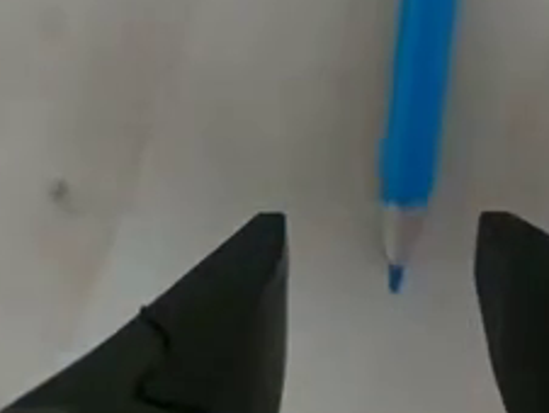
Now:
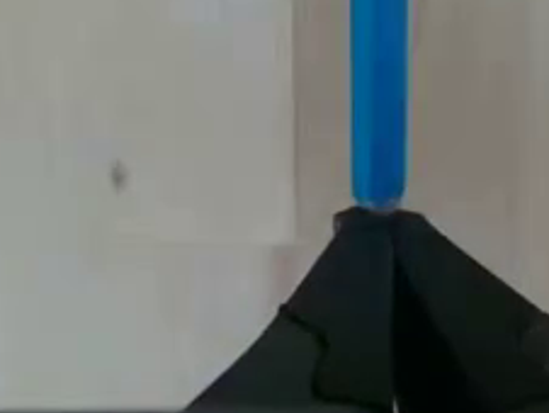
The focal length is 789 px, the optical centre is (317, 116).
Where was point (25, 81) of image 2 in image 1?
out of view
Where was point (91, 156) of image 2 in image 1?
out of view
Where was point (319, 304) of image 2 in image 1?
on the gripper
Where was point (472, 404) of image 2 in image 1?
on the gripper
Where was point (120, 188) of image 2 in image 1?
out of view
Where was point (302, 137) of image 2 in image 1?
out of view
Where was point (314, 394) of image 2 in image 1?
on the gripper
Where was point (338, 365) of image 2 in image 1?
on the gripper
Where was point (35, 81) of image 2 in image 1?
out of view
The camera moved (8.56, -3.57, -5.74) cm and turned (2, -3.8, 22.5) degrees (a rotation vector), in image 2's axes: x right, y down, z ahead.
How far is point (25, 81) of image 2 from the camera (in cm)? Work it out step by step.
Match in image 1: out of view, so can't triangulate
Depth ≈ 16.2 cm
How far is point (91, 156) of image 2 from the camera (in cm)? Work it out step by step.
Match in image 1: out of view, so can't triangulate
Depth ≈ 16.4 cm
